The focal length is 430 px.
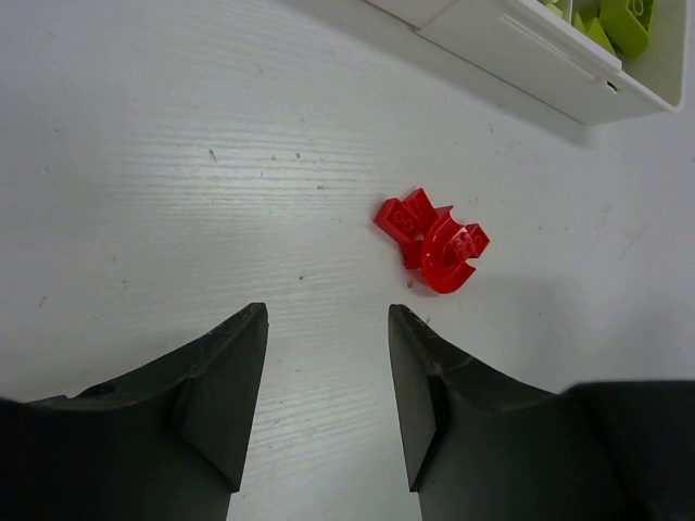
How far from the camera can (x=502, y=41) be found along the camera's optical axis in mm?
249

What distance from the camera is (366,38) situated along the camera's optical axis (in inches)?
9.47

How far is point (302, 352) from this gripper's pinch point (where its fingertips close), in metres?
0.077

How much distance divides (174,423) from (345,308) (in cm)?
16.4

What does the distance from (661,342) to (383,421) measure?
326 millimetres

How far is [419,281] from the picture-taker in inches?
10.13

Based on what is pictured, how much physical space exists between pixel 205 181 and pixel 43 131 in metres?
0.063

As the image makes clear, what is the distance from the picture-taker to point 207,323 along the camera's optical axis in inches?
7.67

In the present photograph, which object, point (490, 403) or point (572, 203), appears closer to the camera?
point (490, 403)

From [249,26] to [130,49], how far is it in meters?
0.057

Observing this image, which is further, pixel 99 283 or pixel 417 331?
pixel 99 283

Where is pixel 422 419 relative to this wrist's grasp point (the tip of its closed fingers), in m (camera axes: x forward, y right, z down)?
(-0.056, 0.022, 0.017)

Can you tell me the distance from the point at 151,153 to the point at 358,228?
109 mm

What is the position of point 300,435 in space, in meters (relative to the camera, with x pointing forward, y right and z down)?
(0.217, -0.026, 0.087)

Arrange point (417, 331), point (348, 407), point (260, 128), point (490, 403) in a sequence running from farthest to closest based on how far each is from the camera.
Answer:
1. point (348, 407)
2. point (260, 128)
3. point (417, 331)
4. point (490, 403)

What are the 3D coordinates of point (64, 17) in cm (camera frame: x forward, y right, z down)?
(16.9, -11.4, -10.0)

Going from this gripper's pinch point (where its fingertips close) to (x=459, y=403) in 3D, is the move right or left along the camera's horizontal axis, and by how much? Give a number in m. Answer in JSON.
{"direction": "right", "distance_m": 0.023}

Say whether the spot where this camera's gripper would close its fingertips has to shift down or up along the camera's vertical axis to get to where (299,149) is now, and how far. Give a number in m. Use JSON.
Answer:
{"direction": "up", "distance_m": 0.077}

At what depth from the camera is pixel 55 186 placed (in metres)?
0.166

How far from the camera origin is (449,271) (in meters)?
0.252

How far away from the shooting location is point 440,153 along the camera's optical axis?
267 mm

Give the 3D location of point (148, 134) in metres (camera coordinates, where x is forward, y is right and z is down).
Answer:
(0.183, -0.088, -0.058)

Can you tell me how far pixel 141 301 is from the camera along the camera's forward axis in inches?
7.14

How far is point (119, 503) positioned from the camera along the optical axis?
5.9cm

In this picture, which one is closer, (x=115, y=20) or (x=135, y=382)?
(x=135, y=382)

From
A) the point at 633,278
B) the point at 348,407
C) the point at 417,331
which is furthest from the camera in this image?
the point at 633,278

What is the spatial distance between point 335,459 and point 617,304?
0.944ft
